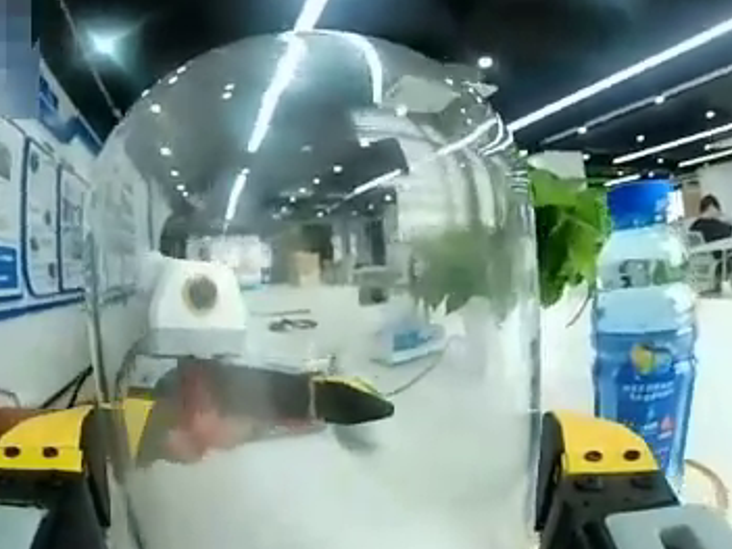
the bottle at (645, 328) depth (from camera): 20.1 cm
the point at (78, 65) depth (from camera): 292.8 cm
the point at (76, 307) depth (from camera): 327.0 cm
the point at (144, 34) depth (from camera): 274.0 cm
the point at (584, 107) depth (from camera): 421.4 cm
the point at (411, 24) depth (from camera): 303.4 cm
